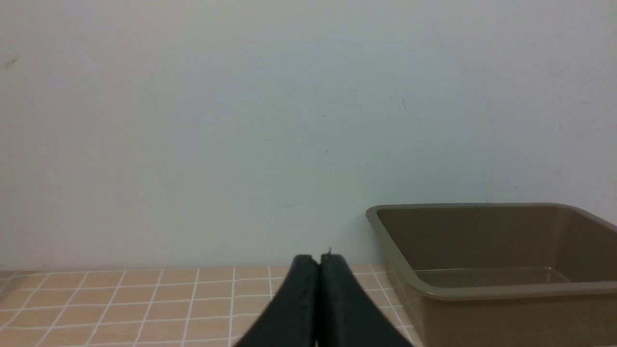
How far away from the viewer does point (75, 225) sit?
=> around 571 mm
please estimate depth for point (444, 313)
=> around 406 mm
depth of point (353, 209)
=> around 609 mm
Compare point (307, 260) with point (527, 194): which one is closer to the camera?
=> point (307, 260)
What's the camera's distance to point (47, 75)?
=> around 512 mm
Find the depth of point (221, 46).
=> around 523 mm
